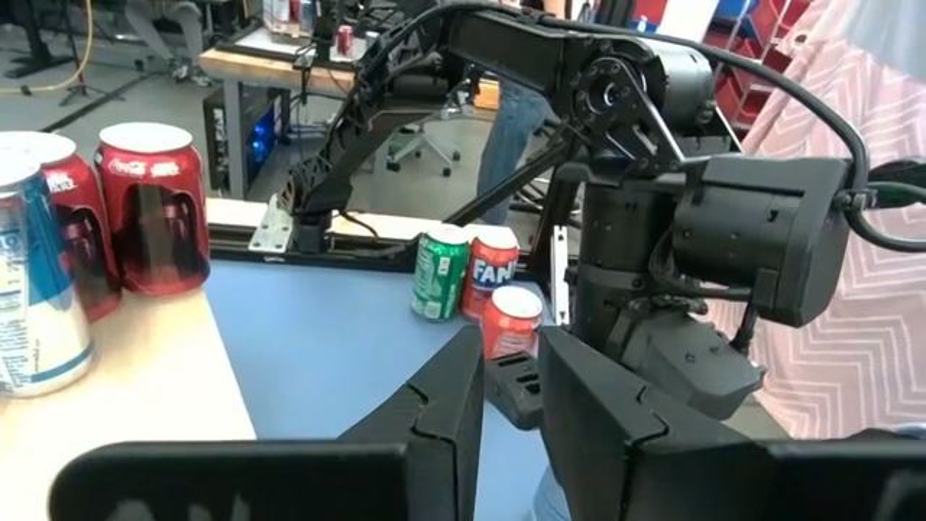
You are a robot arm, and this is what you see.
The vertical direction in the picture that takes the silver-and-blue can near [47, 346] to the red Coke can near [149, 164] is up.
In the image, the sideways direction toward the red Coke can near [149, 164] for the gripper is left.
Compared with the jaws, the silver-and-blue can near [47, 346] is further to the left in the image.
